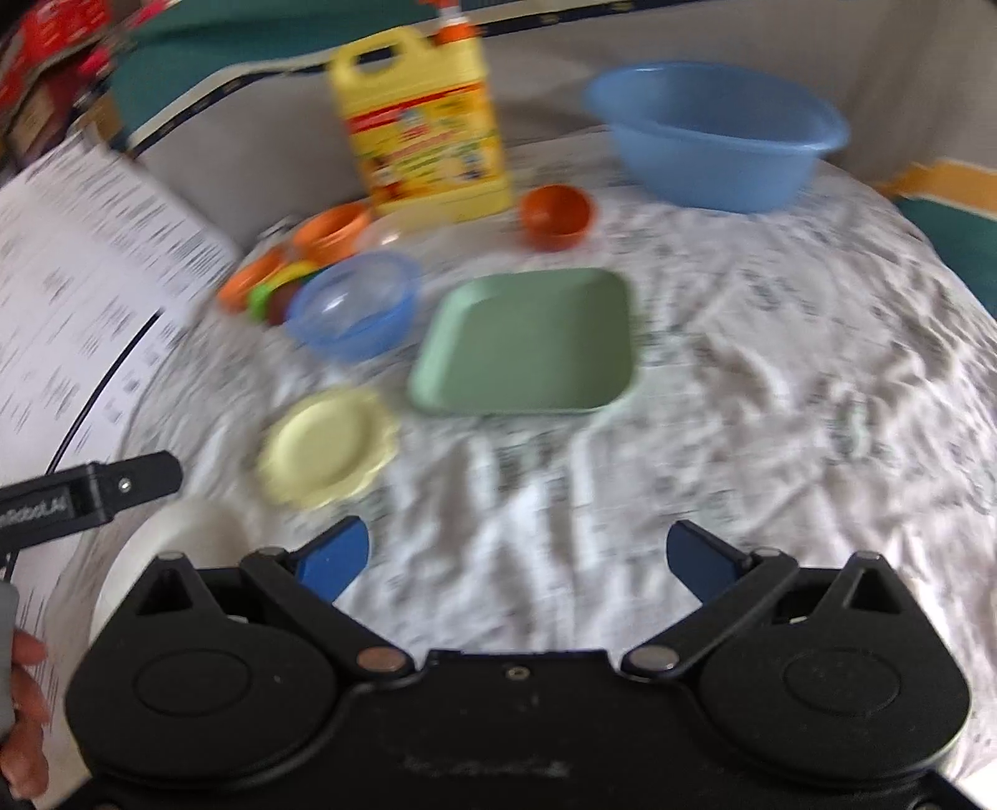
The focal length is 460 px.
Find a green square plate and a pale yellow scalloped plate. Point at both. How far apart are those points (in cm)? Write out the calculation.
Green square plate: pixel (530, 343), depth ≈ 31.5 cm
Pale yellow scalloped plate: pixel (328, 446), depth ≈ 29.3 cm
Difference in the image plane ≈ 15.3 cm
Depth difference = 31.5 - 29.3 = 2.2 cm
Distance = sqrt(difference in the image plane^2 + depth difference^2) = sqrt(15.3^2 + 2.2^2) = 15.5 cm
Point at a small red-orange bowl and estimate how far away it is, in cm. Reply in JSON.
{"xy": [556, 215], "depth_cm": 38.4}
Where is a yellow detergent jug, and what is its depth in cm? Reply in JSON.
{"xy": [430, 125], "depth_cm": 37.9}
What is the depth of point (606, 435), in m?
0.255
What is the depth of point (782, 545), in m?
0.191
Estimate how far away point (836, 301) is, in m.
0.277
